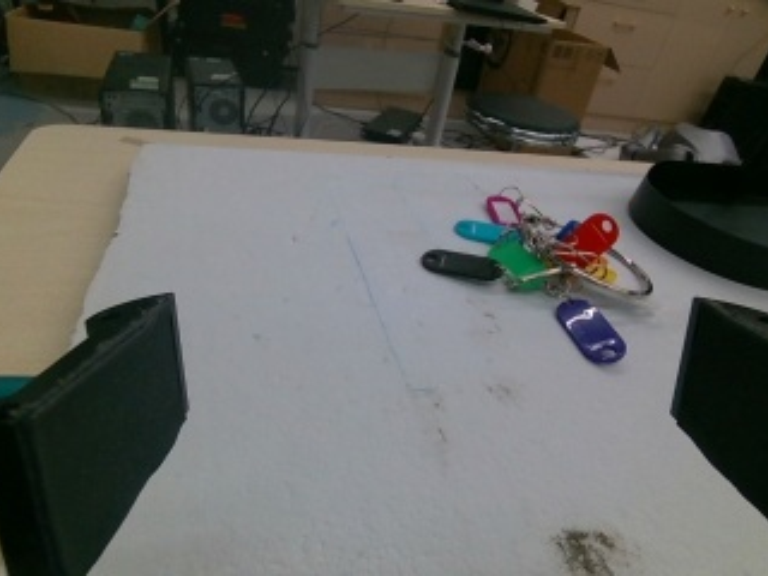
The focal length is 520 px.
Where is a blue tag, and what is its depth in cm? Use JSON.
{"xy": [601, 344], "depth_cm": 26.6}
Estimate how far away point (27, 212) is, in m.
0.325
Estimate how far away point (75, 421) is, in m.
0.061
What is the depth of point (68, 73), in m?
2.121
